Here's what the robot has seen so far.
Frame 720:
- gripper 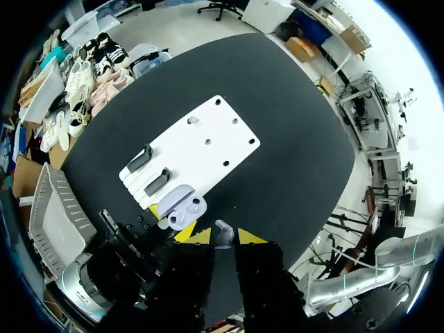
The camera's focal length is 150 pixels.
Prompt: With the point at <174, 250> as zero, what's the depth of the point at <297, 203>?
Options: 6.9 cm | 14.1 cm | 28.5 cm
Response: 28.5 cm

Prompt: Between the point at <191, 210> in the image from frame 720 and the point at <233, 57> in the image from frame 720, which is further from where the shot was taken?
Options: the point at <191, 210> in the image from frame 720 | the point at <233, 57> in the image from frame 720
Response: the point at <233, 57> in the image from frame 720

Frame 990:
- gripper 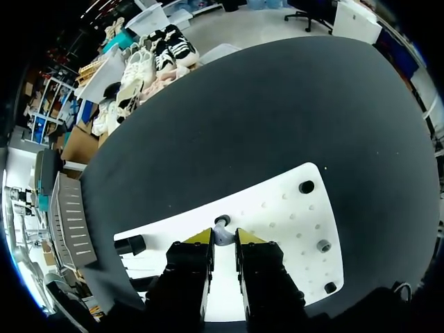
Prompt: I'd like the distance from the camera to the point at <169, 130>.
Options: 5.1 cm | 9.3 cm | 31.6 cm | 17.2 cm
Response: 17.2 cm

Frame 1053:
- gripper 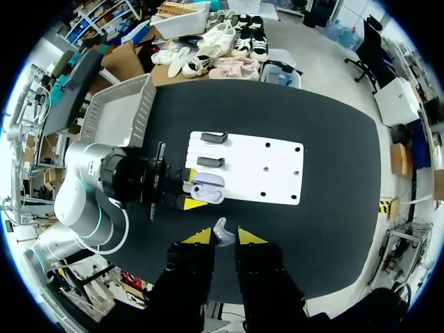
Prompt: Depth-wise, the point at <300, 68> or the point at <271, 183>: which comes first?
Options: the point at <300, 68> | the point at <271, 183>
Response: the point at <271, 183>

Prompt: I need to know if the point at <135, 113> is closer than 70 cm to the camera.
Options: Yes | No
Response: Yes

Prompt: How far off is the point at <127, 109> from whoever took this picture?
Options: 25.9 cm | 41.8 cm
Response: 41.8 cm

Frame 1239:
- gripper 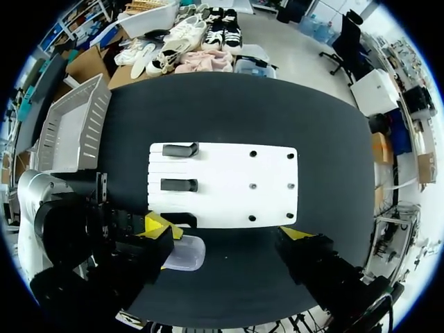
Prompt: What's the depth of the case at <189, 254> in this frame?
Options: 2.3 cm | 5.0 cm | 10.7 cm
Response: 10.7 cm

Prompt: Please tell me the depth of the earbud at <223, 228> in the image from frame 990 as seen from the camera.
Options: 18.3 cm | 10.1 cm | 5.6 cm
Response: 10.1 cm

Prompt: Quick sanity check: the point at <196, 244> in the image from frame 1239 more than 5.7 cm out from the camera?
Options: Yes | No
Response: Yes

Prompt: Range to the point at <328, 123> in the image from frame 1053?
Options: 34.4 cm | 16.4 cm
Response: 34.4 cm

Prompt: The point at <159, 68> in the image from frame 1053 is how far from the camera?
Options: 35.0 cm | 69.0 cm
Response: 69.0 cm

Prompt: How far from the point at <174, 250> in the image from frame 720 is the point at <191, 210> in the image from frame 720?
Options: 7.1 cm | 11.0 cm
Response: 7.1 cm

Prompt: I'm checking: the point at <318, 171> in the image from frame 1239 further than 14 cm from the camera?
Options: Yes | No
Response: Yes

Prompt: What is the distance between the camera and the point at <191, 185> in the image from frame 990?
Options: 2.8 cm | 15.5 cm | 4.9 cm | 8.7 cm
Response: 15.5 cm

